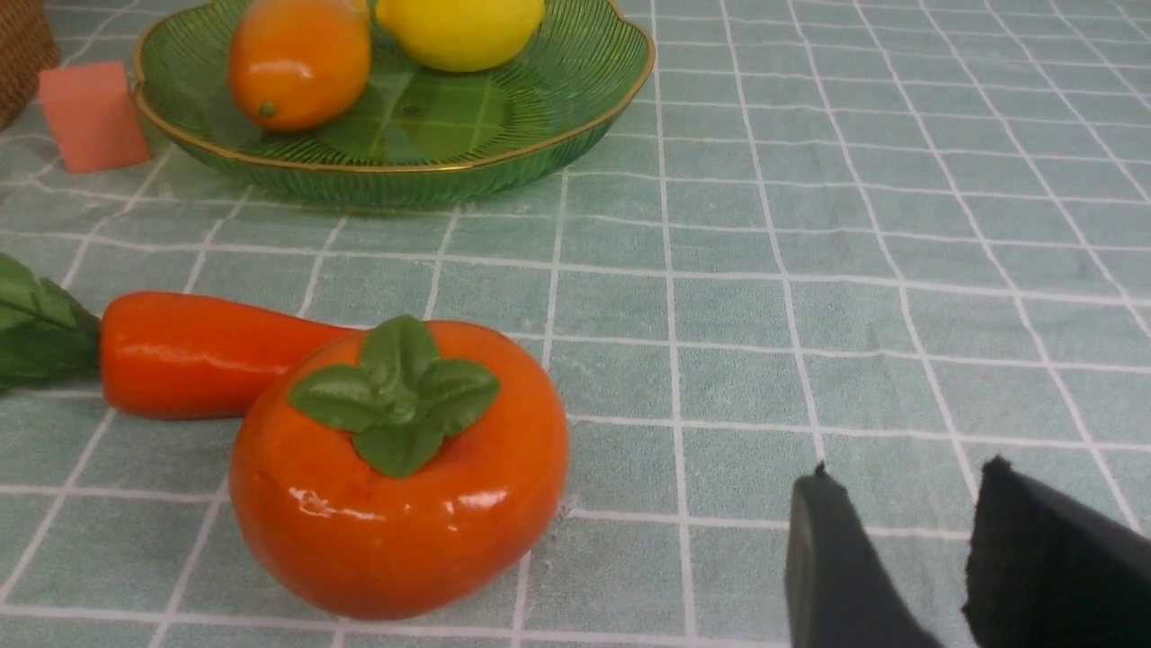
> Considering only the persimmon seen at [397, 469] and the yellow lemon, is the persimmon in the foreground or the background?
the foreground
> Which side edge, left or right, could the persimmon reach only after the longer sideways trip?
right
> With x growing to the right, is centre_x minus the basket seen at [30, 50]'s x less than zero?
no
